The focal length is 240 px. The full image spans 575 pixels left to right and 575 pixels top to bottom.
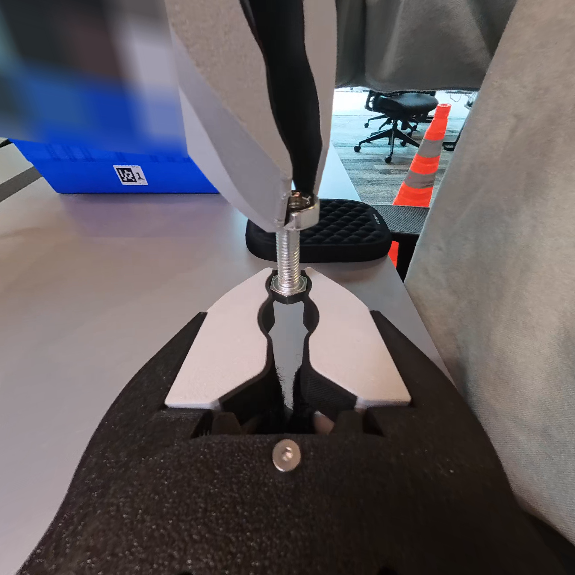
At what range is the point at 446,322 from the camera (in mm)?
213

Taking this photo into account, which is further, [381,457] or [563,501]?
[563,501]

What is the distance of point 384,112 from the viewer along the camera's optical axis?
8.182 ft

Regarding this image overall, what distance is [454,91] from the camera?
3344mm

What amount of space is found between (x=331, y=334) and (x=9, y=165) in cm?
72.7

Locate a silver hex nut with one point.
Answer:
(308, 217)

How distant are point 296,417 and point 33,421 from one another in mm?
180

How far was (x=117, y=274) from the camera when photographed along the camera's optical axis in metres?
0.27

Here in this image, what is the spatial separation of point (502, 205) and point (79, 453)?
1.066ft

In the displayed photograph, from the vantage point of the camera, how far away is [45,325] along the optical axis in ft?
0.72

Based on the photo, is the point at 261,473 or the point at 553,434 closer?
the point at 261,473

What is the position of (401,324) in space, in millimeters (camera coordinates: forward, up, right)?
(225, -35, 106)

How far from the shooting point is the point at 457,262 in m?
0.21

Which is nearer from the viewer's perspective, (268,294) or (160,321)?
(268,294)

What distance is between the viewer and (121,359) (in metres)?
0.20

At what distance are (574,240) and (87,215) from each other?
50.6 centimetres

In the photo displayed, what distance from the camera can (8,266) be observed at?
0.27m

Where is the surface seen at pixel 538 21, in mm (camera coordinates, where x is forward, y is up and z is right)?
(144, 159, 150)
